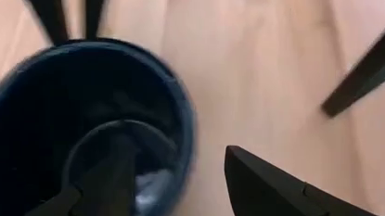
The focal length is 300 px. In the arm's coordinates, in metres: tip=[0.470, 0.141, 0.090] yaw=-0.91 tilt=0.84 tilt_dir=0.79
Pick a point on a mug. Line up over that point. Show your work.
Mug: pixel (47, 122)
Going straight down, the gripper lands at: (188, 168)
Offset right in the picture ≈ -0.082 m
Offset up in the picture ≈ 0.037 m
Picture right, in the arm's axes = (cos(yaw), sin(yaw)) = (cos(-0.91), sin(-0.91)) = (0.614, -0.790)
Picture up, in the arm's axes = (-sin(yaw), cos(yaw)) = (0.790, 0.614)
Move = offset right · picture right + offset up · picture up = -0.082 · (0.614, -0.790) + 0.037 · (0.790, 0.614) = (-0.021, 0.087) m
Target = tip + move = (0.470, 0.141) + (-0.021, 0.087) = (0.449, 0.228) m
Distance to move = √((-0.021)² + 0.087²) = 0.089 m
Already lined up (within 0.02 m)? 0.089 ≥ 0.02, so no
